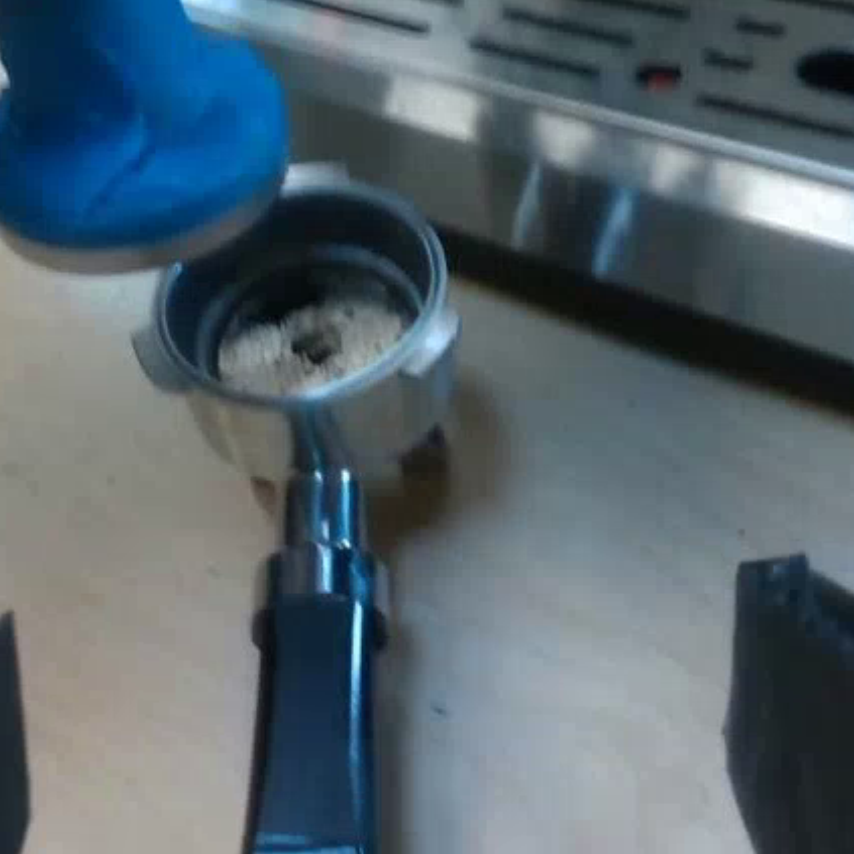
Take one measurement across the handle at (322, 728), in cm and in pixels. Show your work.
Real size ≈ 2.0 cm
Edges: (256, 728), (371, 729)
Size in pixels = sqrt((371 - 256)^2 + (729 - 728)^2) = 115 px
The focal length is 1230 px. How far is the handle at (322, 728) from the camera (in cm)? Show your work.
Distance from the camera = focal length * real size / size in pixels = 1230 * 2.0 / 115 = 21.4 cm
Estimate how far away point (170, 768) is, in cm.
24.9
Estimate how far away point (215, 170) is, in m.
0.19
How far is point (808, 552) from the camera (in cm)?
25.9
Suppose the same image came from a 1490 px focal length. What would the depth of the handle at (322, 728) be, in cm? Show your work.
Distance from the camera = focal length * real size / size in pixels = 1490 * 2.0 / 115 = 25.9 cm
